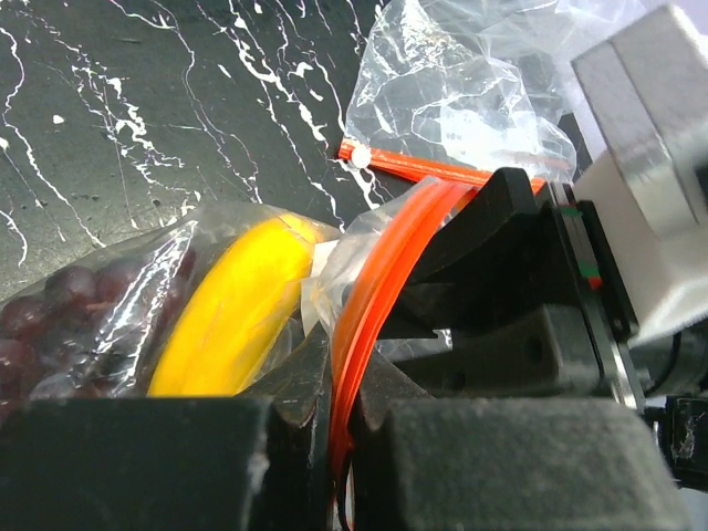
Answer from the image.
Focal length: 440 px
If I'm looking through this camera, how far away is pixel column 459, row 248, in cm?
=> 16.0 cm, roughly.
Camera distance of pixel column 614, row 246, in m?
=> 0.130 m.
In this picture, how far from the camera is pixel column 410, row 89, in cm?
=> About 33.5 cm.
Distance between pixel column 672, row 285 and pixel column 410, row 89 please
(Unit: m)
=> They're about 0.270 m apart.
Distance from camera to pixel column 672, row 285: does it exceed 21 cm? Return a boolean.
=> false
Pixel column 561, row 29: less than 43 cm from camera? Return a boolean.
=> true
